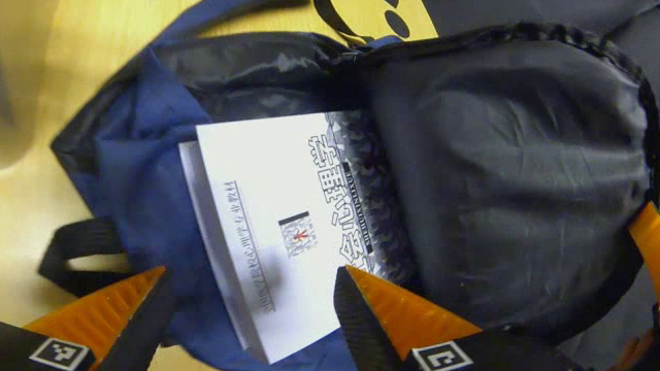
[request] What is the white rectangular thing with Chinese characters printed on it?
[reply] A book
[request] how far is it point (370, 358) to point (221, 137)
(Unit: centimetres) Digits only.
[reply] 14.0
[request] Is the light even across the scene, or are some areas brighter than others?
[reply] It's uneven, with the white cover very bright while the black lining stays dark.
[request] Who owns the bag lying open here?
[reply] Can't tell from the photo
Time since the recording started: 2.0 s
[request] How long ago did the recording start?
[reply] The recording started 2.0 s ago.
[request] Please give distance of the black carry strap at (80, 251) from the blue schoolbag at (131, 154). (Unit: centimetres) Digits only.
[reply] 7.1
